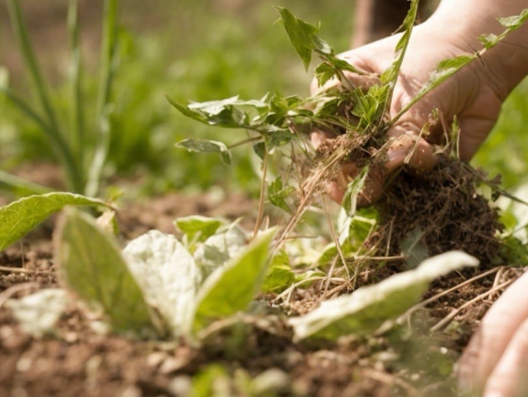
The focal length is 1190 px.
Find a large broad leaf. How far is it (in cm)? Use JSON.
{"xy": [376, 299], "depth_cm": 60.4}
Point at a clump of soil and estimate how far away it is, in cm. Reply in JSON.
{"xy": [442, 211], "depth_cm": 72.6}
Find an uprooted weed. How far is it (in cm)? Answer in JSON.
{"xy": [363, 157], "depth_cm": 71.6}
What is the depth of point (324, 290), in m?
0.715
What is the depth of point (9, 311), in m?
0.627
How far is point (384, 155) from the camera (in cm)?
70.9
